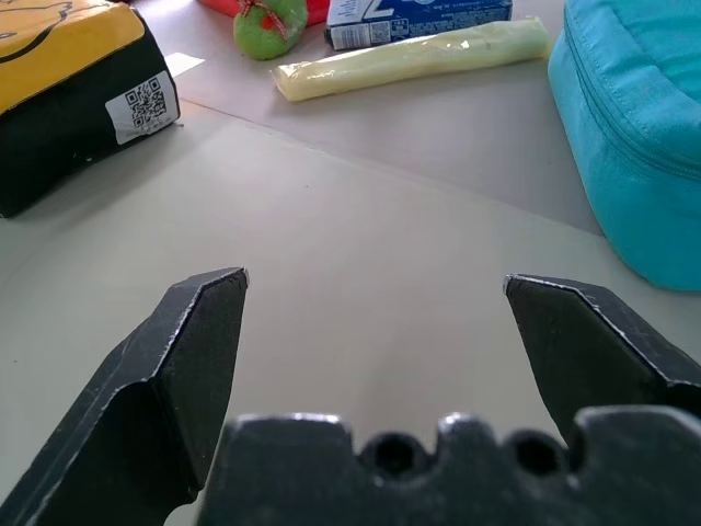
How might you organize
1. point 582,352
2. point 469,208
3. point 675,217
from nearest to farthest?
1. point 582,352
2. point 675,217
3. point 469,208

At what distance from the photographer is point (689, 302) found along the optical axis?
0.151 meters

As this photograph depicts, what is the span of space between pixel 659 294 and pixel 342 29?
273 mm

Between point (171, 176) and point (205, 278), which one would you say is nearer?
point (205, 278)

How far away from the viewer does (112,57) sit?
0.790ft

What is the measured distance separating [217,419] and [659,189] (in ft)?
0.488

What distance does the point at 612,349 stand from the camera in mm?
65

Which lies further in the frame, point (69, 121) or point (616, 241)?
point (69, 121)

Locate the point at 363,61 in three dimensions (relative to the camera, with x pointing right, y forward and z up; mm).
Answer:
(12, 277, 129)

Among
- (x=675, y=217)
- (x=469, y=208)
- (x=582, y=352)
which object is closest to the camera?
(x=582, y=352)

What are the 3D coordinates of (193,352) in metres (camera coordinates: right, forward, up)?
(-0.024, 0.067, -0.014)

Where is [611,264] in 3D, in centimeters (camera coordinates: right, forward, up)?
(10.4, 16.7, -0.1)

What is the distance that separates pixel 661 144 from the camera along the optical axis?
13.1 centimetres

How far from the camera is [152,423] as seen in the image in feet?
0.194

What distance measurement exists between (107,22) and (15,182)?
0.330ft

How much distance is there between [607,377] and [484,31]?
274 mm

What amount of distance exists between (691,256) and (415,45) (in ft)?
0.670

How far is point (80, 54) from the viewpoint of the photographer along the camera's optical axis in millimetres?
229

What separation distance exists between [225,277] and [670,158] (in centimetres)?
13.6

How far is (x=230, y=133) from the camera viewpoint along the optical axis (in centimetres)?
27.6

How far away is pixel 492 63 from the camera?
0.283 metres

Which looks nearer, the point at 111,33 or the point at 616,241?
the point at 616,241

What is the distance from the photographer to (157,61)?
0.260 meters
